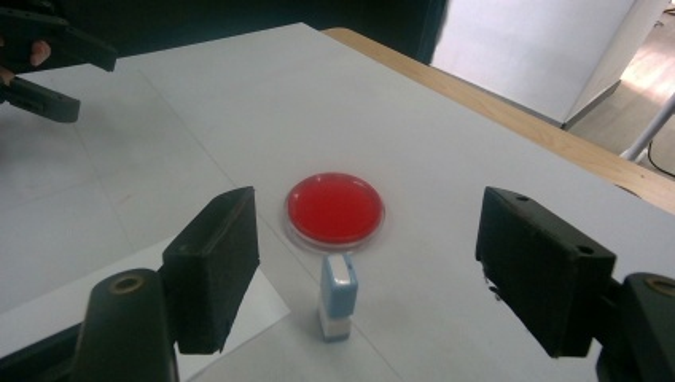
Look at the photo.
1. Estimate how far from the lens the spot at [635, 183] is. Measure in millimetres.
It's 370 mm away.
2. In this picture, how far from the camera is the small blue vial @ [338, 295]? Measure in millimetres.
Its depth is about 175 mm.
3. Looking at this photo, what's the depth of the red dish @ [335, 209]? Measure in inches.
I'd say 10.9 in.
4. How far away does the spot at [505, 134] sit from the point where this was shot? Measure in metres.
The camera is 0.393 m from the spot at [505, 134].
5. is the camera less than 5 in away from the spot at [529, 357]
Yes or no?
no
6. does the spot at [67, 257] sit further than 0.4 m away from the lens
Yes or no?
no
